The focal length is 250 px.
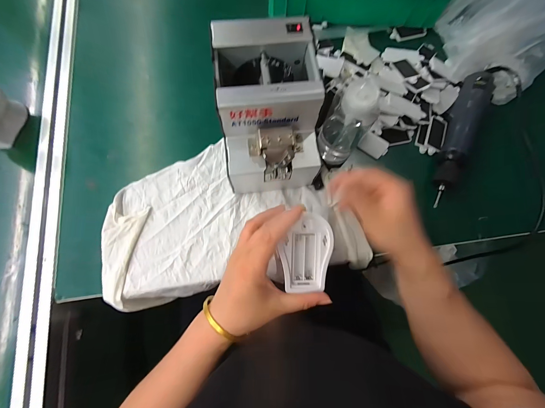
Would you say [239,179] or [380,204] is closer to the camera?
[380,204]

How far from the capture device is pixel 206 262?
0.367 metres

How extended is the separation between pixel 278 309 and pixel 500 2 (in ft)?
1.799

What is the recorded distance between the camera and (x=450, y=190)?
0.387m

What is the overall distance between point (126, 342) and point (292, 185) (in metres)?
1.029

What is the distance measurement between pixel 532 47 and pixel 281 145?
46.3cm

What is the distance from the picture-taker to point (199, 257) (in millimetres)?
369

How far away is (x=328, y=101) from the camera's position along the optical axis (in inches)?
15.50

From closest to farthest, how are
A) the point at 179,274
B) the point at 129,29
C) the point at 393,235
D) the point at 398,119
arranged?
the point at 393,235
the point at 179,274
the point at 398,119
the point at 129,29

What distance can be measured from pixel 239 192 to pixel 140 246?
168mm

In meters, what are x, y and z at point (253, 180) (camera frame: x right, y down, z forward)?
(-0.030, -0.037, 0.394)

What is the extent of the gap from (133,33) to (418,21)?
5.128 feet

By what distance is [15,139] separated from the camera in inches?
16.01

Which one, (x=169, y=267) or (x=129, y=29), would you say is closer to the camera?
(x=169, y=267)

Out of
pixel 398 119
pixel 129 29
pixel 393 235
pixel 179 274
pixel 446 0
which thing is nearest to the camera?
pixel 393 235

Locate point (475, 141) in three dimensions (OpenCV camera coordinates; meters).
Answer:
(0.320, -0.098, 0.394)

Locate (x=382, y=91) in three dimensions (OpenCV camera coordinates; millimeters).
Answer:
(176, -181, 402)

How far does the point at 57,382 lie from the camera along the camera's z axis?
337 millimetres

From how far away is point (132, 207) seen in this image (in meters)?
0.381

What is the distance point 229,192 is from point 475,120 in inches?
16.19

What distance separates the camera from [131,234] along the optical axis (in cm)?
37.0

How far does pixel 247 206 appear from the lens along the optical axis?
39.4 cm
